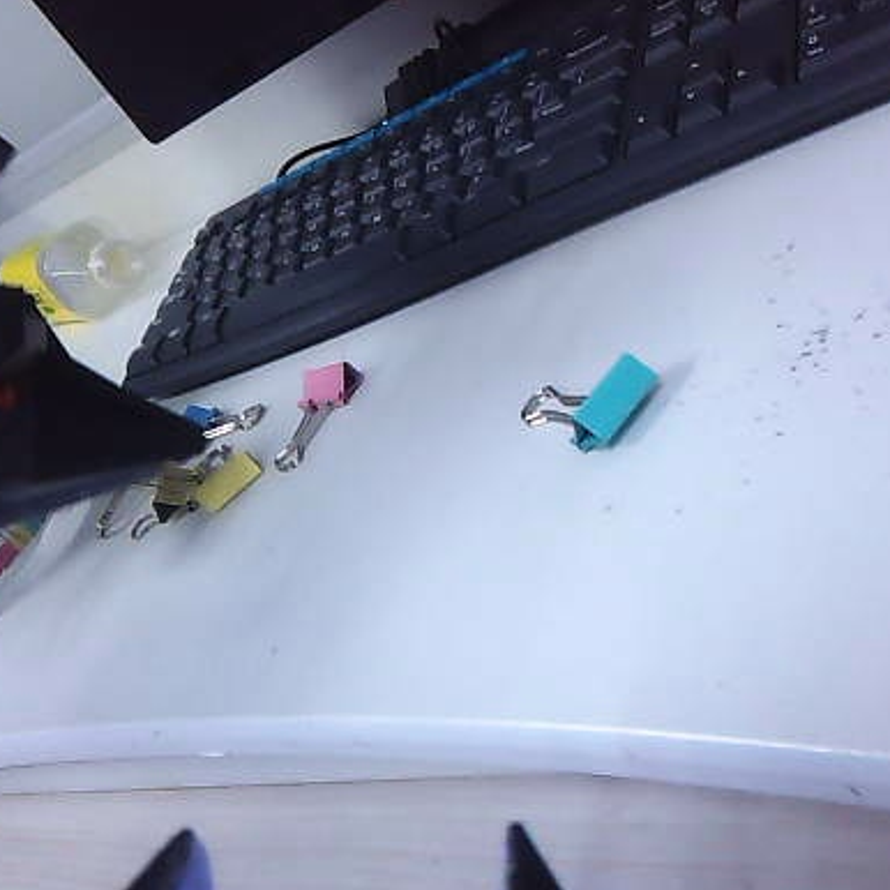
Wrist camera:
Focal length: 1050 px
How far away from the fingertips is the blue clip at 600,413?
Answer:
roughly 19.8 cm
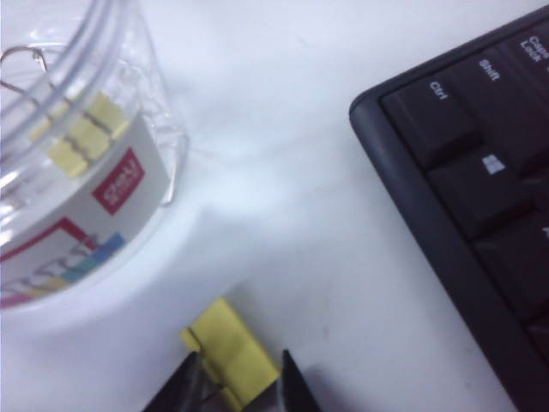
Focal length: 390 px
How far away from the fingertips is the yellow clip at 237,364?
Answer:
roughly 0.6 cm
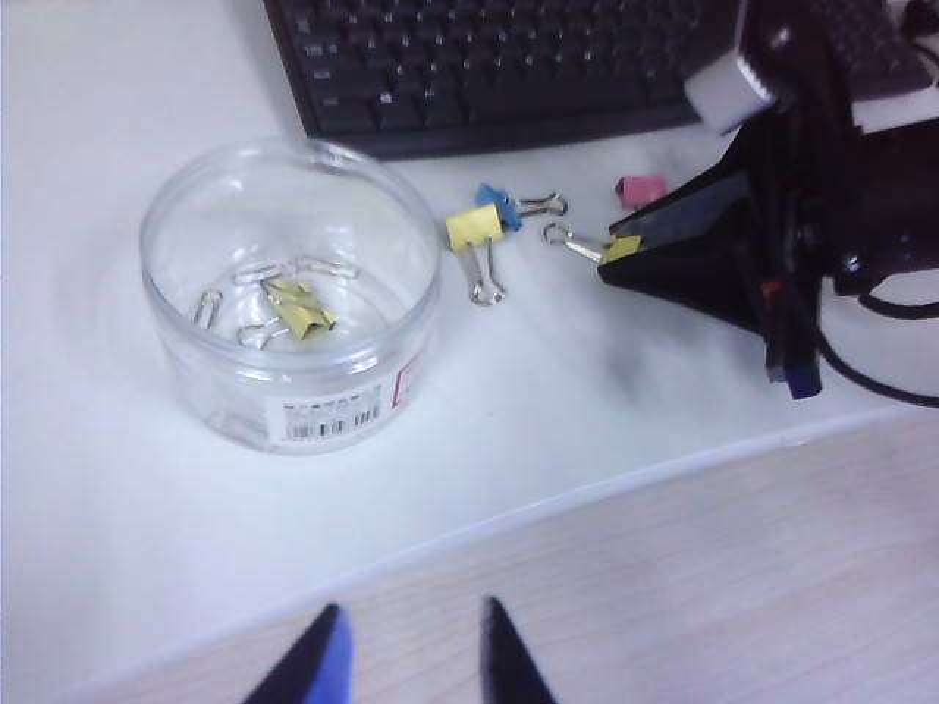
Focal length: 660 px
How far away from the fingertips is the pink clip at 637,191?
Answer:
roughly 31.1 cm
